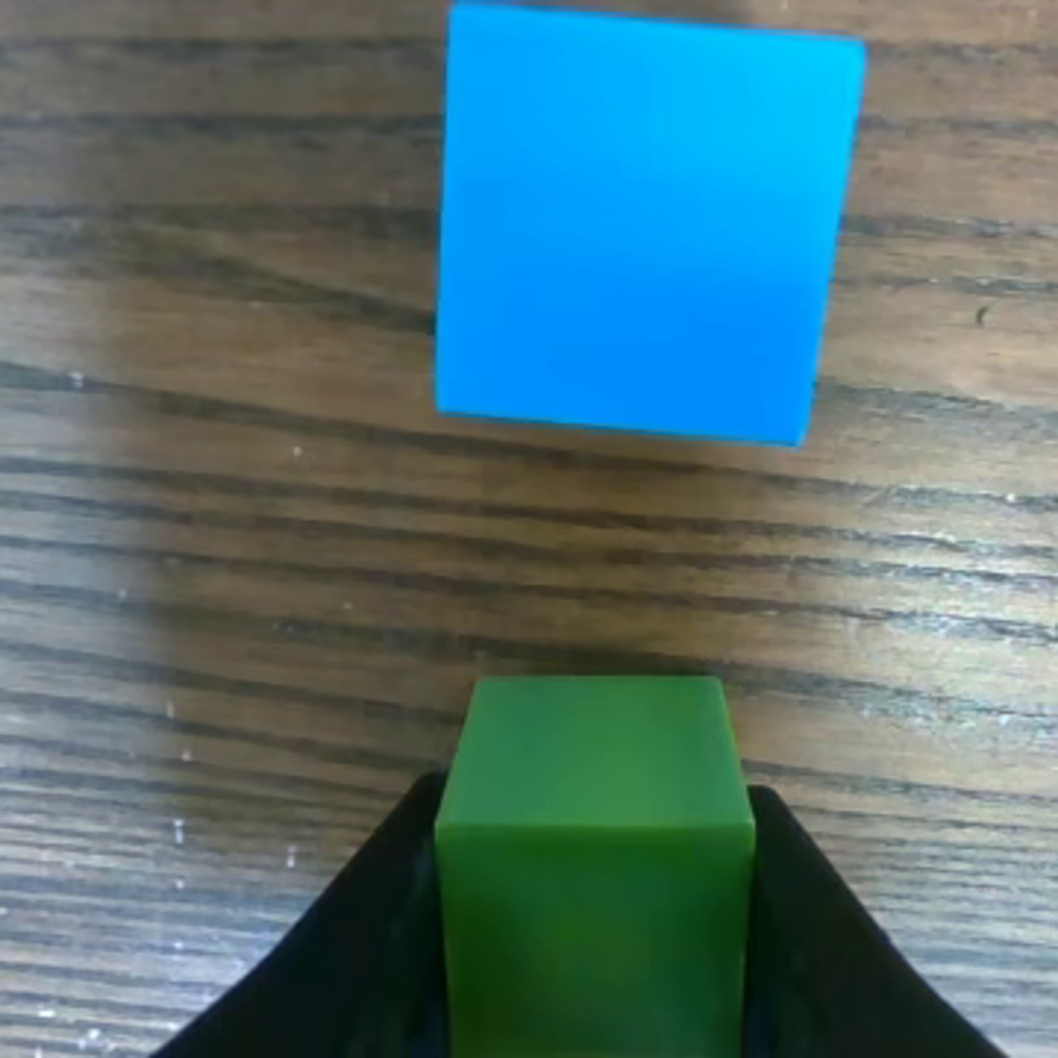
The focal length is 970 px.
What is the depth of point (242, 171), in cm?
9.0
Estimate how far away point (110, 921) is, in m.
0.114
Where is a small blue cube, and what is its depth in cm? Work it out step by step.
Location: (648, 136)
Opposite edges: (445, 206), (837, 243)
Apparent size = sqrt((837 - 445)^2 + (243 - 206)^2) = 394 px
Real size ≈ 2.7 cm
Depth = focal length * real size / apparent size = 970 * 2.7 / 394 = 6.6 cm
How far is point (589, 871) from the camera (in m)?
0.079
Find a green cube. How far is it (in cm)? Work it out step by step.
Location: (595, 827)
Opposite edges: (439, 866), (750, 866)
Apparent size = 750 - 439 = 311 px
Real size ≈ 2.6 cm
Depth = focal length * real size / apparent size = 970 * 2.6 / 311 = 8.1 cm
